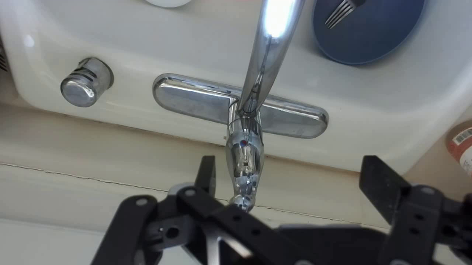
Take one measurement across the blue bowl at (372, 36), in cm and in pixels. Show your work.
Actual size ~ 17.0 cm
Opposite edges: (313, 32), (410, 32)
Apparent size = 410 - 313 = 97 px
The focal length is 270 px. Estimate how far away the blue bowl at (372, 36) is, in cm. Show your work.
Depth = focal length * actual size / apparent size = 270 * 17.0 / 97 = 47.3 cm
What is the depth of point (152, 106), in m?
0.39
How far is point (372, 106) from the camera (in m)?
0.38
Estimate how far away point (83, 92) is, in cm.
31.6
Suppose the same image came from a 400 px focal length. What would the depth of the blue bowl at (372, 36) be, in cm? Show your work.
Depth = focal length * actual size / apparent size = 400 * 17.0 / 97 = 70.1 cm
